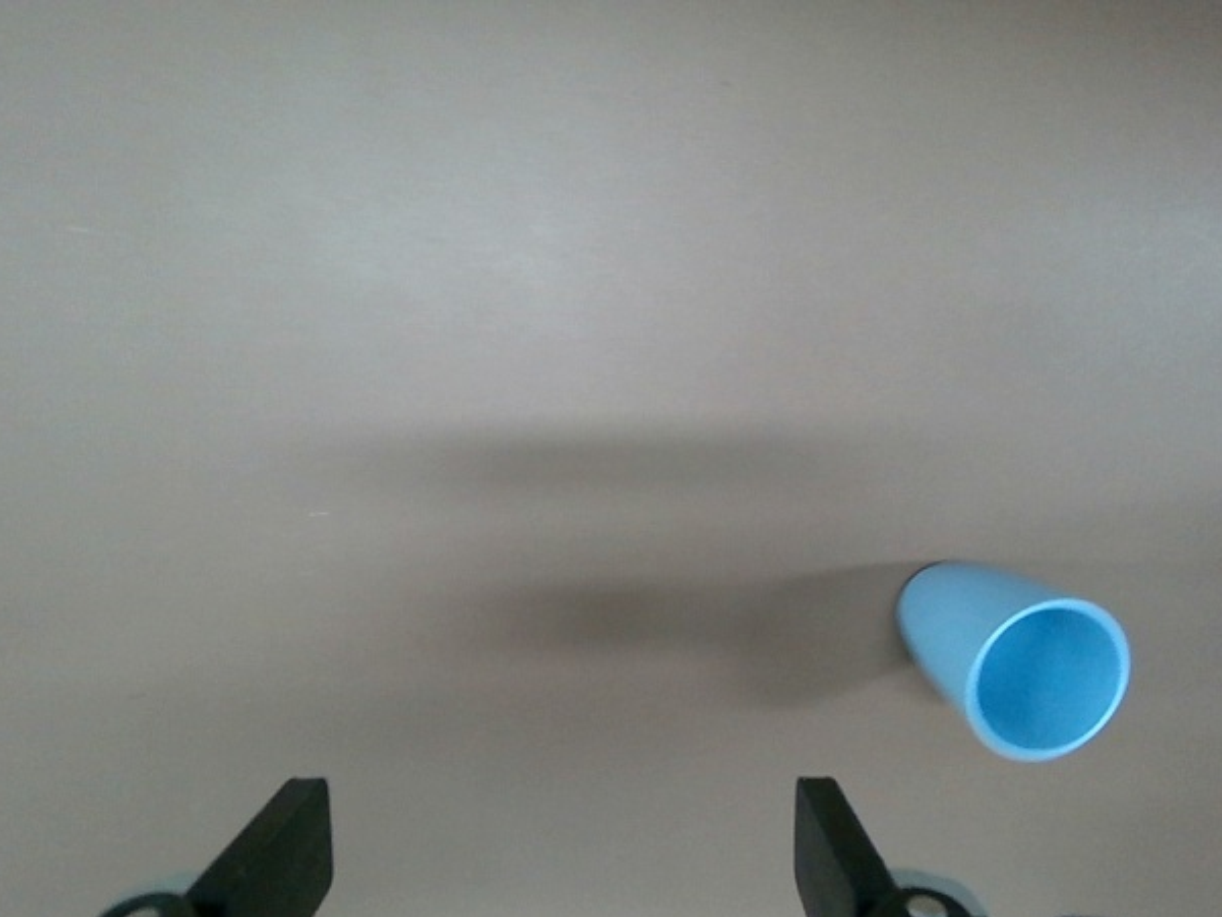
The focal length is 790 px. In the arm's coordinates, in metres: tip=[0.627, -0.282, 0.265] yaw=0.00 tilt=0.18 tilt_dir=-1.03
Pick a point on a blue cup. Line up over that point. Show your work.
Blue cup: at (1019, 663)
Where the gripper would land: (549, 495)
Offset right in the image ~ 0.256 m
Offset up in the image ~ -0.097 m
Image right, in the arm's axes = (cos(yaw), sin(yaw)) = (cos(0.00), sin(0.00)) = (1.000, 0.000)
Image up, in the arm's axes = (-sin(yaw), cos(yaw)) = (0.000, 1.000)
Move = offset right * image right + offset up * image up = 0.256 * (1.000, 0.000) + (-0.097) * (0.000, 1.000) = (0.256, -0.097) m
Goal = tip + move = (0.627, -0.282) + (0.256, -0.097) = (0.883, -0.379) m
Distance to move = sqrt(0.256**2 + (-0.097)**2) = 0.274 m
Lined up to begin with (within 0.02 m)? 0.274 >= 0.02, so no
